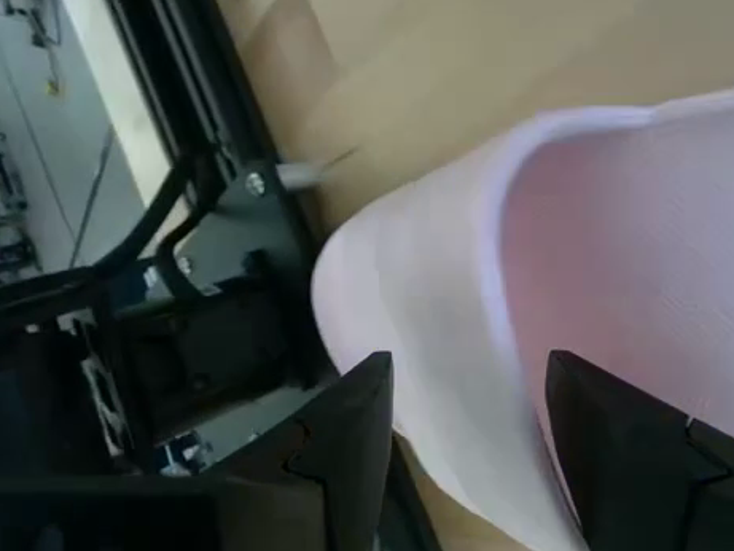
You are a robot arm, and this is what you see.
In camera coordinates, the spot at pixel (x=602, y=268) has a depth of 12.6 centimeters.
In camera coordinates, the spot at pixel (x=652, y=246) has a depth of 11.6 centimeters.
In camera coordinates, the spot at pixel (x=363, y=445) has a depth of 8.7 centimeters.
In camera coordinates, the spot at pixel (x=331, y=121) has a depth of 19.5 centimeters.
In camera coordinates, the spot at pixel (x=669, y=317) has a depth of 11.8 centimeters.
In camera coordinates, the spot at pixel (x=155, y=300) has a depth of 21.5 centimeters.
